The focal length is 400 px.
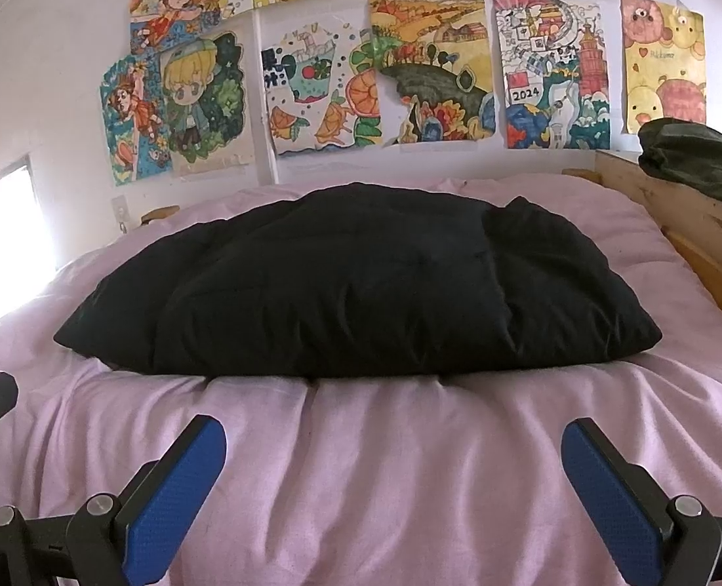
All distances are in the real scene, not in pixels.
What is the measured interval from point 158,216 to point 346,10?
2.289 feet

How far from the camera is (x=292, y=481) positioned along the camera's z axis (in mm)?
220

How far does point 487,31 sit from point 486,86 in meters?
0.136

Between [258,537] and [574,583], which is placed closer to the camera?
[574,583]

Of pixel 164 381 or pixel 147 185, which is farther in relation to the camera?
pixel 147 185

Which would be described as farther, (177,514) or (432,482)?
(432,482)

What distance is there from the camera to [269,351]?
0.298 metres

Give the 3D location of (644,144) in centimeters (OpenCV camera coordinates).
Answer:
(54.1, -29.5, 59.8)

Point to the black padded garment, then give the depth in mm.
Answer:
[362, 286], 288 mm

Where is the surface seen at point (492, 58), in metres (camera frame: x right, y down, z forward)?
(0.290, -0.542, 0.771)

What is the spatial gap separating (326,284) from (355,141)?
708 millimetres

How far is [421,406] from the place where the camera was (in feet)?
0.870

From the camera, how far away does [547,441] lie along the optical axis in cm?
20.6

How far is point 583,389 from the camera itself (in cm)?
23.2

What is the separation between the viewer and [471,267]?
0.300 m

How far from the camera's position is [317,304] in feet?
0.943

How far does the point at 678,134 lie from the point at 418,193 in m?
0.552

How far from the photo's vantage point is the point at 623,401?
0.685ft
